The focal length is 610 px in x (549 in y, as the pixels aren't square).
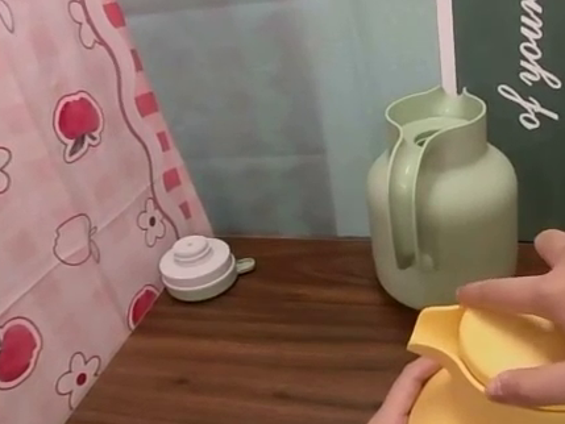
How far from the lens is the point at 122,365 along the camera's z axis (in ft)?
2.272

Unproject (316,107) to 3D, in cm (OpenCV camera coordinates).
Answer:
(4.0, -13.4, 69.9)

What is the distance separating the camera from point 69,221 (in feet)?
2.099

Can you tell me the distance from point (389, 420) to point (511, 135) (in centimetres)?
42.7

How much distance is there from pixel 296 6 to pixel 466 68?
0.196 m

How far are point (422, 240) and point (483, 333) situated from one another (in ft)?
0.925

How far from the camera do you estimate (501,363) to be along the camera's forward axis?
10.94 inches

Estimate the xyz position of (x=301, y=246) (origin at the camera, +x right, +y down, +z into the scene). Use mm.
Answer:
(26, 50, 797)

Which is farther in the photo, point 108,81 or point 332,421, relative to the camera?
point 108,81

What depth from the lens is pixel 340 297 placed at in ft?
2.318

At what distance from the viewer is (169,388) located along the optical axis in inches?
25.46

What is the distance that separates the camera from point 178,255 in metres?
0.748

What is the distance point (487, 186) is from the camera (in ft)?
1.872

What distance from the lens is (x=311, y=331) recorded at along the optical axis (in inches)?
26.53

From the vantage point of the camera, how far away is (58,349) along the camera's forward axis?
641 millimetres

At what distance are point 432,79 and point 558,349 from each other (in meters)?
0.443

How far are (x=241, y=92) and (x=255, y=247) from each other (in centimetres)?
23.3

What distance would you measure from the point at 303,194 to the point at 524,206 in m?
0.284

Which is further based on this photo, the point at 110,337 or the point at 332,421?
the point at 110,337

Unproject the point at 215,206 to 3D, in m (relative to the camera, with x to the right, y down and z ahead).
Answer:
(-0.089, -0.008, 0.850)
